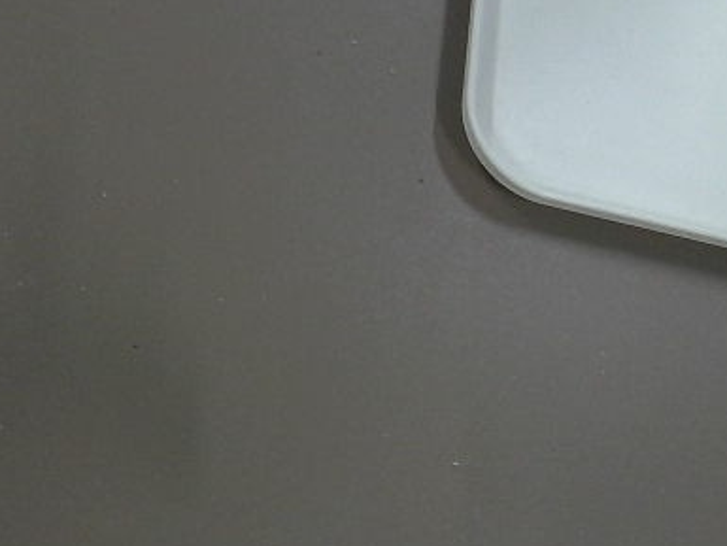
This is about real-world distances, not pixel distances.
What distance is there between the spot at pixel column 136, row 76 and the spot at pixel column 274, row 176? Roughly is fine.
approximately 6 centimetres
Measure the straight-line distance from the spot at pixel column 448, row 339 to the spot at pixel column 129, row 208. Roughly is fine.
approximately 12 centimetres
So how far is the spot at pixel column 278, row 0 from the spot at pixel column 393, row 259? Roughly is fine.
approximately 11 centimetres
Estimate the camera's range to the spot at pixel column 448, row 339. Roughly is fine.
approximately 31 centimetres
From this vantage point, how far off is the spot at pixel column 274, row 176? Roughly is fine.
approximately 30 centimetres
Find the depth of the spot at pixel column 129, row 208. Roughly is fine.
approximately 28 centimetres
Distance of the spot at pixel column 393, row 259 from camera < 20 centimetres? Yes or no?
no
